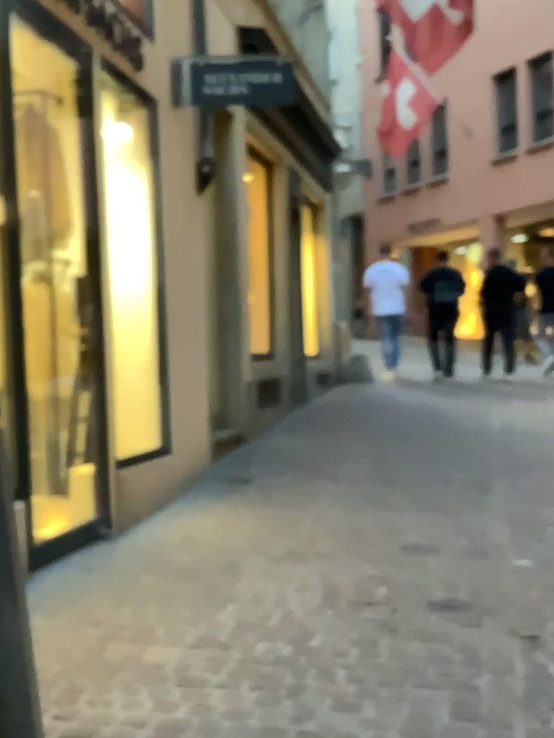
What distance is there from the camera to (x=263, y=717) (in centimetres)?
319

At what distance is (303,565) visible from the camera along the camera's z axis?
4.91 metres

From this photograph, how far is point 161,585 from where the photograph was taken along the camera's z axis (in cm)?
458

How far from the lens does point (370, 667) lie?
359 cm

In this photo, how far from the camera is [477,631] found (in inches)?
155

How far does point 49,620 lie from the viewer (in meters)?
4.13
